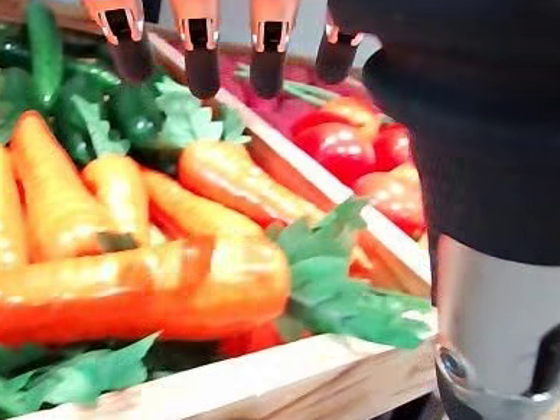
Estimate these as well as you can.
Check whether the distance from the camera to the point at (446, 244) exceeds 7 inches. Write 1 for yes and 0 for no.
0
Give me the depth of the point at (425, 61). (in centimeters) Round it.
It's roughly 6 centimeters from the lens.
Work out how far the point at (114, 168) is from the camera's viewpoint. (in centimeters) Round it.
Looks like 26 centimeters.
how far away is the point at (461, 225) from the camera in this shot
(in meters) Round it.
That's 0.08 meters.
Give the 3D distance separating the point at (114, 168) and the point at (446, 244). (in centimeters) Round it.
My estimate is 22 centimeters.
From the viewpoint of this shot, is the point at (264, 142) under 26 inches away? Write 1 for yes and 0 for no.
1
